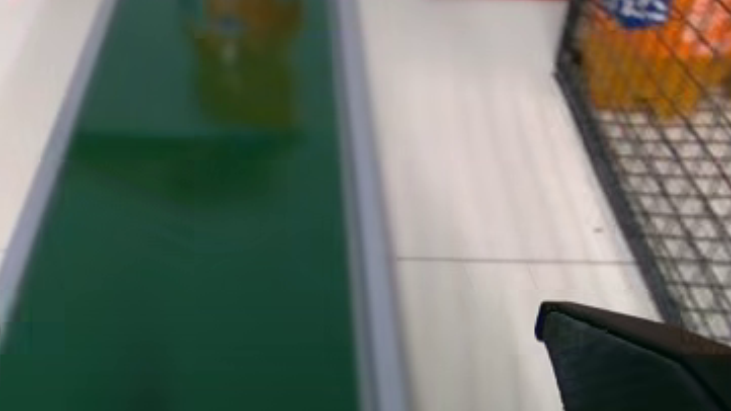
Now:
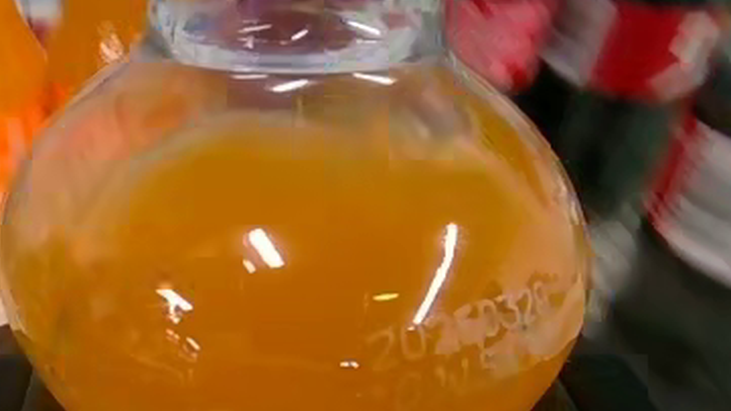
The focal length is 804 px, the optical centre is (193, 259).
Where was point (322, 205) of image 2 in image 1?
out of view
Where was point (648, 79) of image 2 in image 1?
out of view
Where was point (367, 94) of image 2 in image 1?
out of view
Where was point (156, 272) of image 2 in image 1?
out of view
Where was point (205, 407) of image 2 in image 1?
out of view
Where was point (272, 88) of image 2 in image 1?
out of view
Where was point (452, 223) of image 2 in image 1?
out of view
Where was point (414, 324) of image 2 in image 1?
out of view
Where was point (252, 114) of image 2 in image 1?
out of view
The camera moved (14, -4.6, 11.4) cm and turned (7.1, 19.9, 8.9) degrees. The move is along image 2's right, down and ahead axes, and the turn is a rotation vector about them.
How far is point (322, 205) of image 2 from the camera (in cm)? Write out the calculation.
Same point in image 1: out of view, so can't triangulate
Depth ≈ 6.6 cm
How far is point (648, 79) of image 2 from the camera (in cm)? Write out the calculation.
Same point in image 1: out of view, so can't triangulate
Depth ≈ 28.4 cm
